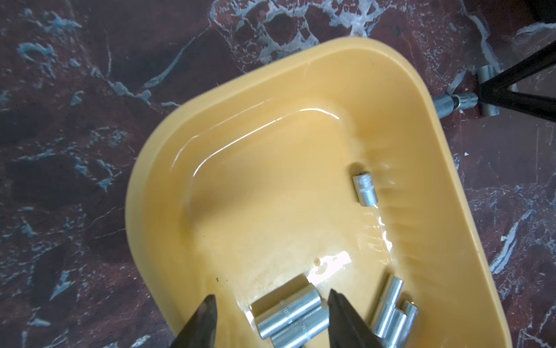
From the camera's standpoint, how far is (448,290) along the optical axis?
0.17 metres

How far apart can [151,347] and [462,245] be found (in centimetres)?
21.1

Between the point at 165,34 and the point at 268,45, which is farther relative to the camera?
the point at 268,45

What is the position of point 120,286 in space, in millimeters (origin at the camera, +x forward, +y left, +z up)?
(140, 99, -66)

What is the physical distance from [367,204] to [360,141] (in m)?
0.05

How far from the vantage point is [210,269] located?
149mm

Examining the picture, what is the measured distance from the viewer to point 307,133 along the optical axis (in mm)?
175

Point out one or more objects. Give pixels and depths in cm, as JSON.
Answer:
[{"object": "lone short socket", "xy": [366, 189], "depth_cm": 17.9}]

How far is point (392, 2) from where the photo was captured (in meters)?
0.20

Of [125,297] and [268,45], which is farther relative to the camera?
[268,45]

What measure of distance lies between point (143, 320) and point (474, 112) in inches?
13.23

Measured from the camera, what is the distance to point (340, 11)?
188 mm

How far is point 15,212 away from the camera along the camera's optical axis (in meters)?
0.12

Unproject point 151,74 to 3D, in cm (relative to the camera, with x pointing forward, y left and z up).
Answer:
(14.6, 8.2, 6.0)

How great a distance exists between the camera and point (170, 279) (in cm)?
9.6

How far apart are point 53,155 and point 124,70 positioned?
0.06m

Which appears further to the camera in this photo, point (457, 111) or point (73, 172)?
point (457, 111)

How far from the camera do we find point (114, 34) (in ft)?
0.46
